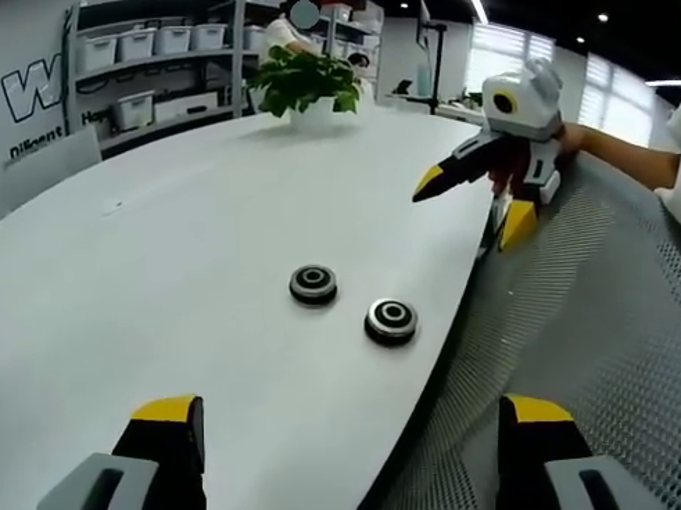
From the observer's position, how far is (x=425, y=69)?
1.796m

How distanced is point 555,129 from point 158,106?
2640mm

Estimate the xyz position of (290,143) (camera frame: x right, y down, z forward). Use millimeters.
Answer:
(-145, -316, 784)

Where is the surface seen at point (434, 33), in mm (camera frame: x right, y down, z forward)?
(1514, -3824, 3783)

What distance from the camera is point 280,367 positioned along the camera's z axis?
20.8cm

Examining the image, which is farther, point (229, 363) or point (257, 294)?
point (257, 294)

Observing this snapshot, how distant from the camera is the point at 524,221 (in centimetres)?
20.7

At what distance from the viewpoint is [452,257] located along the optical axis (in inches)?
13.48

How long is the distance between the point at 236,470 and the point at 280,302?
0.156 m

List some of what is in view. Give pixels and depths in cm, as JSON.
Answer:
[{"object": "wheels", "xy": [314, 284], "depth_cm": 26.0}]

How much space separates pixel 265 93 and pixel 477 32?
18.308 feet

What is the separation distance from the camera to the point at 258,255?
1.069 feet

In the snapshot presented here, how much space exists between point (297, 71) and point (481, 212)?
671 mm

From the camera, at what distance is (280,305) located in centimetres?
26.3

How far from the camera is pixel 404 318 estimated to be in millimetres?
233

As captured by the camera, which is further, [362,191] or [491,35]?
[491,35]

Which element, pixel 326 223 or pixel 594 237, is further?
pixel 326 223

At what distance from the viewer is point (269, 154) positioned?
678 millimetres
